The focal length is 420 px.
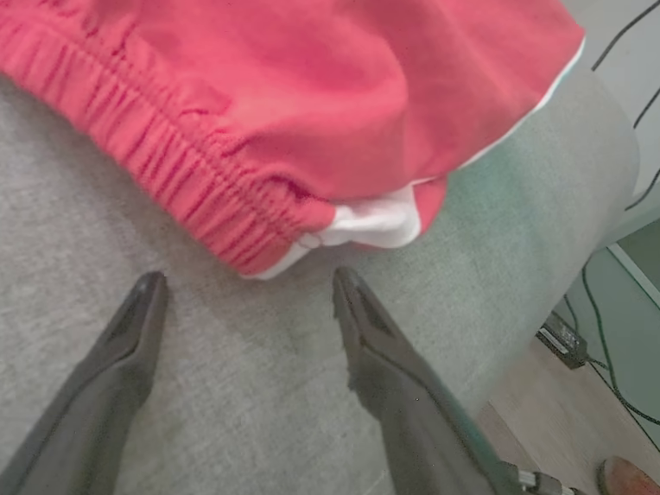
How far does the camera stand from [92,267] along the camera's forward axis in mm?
92

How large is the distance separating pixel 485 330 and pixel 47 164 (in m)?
0.174

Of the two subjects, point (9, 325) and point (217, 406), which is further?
point (217, 406)

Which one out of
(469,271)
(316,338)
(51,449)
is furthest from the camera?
(469,271)

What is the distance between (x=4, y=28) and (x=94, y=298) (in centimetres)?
6.6

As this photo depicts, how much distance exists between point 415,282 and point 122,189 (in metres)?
0.112

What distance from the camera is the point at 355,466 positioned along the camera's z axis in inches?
4.94

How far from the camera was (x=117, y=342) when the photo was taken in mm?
75

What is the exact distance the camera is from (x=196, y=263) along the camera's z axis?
0.363ft

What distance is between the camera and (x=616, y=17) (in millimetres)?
893

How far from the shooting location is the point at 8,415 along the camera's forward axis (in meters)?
0.072

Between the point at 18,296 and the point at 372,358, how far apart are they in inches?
2.95

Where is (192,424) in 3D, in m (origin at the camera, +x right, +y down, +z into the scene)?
(-0.032, 0.042, 0.096)

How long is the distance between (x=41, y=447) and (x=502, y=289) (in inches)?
7.61

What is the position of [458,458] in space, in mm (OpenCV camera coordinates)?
(18, 31, 66)

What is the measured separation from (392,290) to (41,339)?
11.4cm

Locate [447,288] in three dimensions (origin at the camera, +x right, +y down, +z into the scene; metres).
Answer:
(0.046, 0.017, 0.181)

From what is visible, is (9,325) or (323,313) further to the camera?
(323,313)

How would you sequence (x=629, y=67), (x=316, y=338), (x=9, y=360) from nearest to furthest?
(x=9, y=360), (x=316, y=338), (x=629, y=67)

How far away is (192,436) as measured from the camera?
95 mm

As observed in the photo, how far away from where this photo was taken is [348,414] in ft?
0.424

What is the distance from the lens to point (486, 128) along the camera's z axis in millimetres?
146
